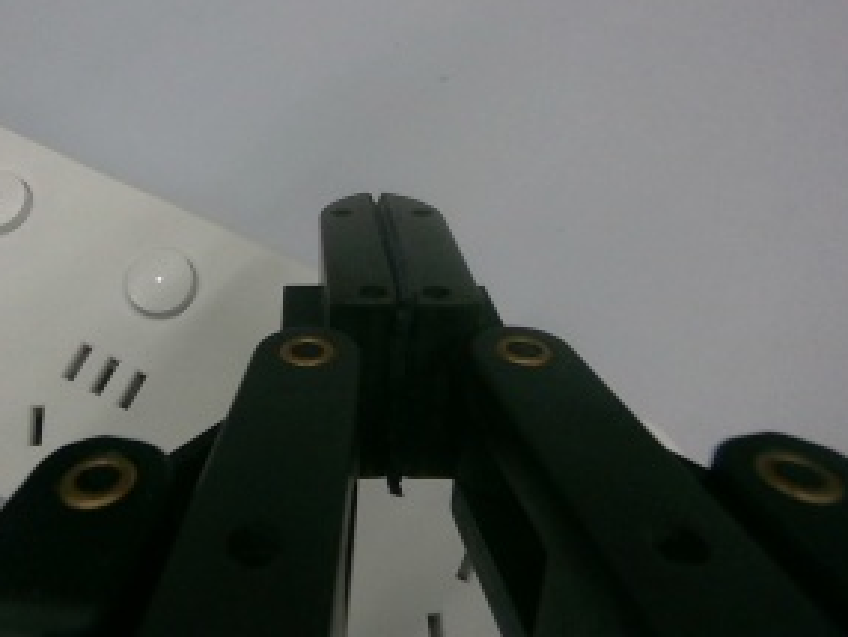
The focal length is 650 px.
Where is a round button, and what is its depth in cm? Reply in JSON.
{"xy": [162, 281], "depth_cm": 13.7}
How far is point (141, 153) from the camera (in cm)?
18.4
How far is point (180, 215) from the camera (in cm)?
14.5
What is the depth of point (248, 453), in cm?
6.1
